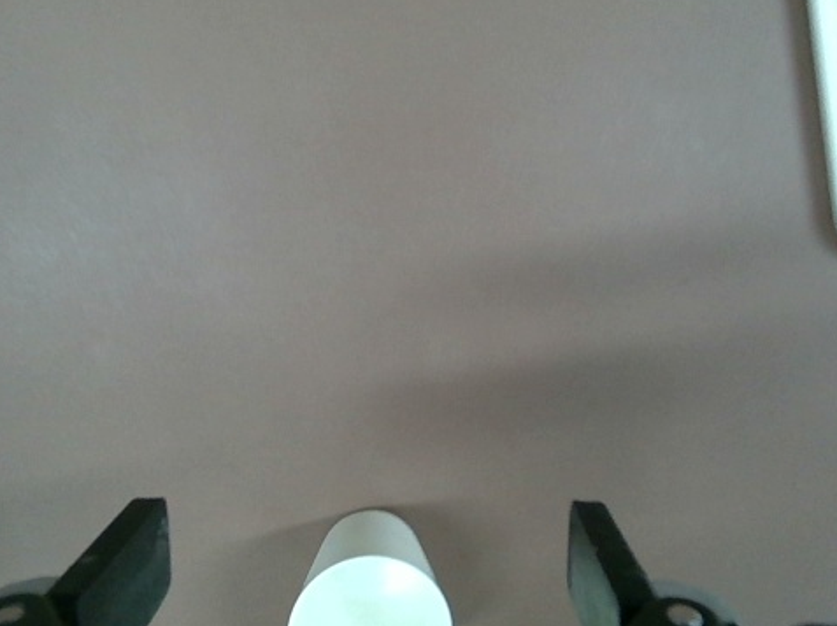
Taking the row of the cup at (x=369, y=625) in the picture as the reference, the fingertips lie above it.
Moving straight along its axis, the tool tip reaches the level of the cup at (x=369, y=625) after 14.8 cm.
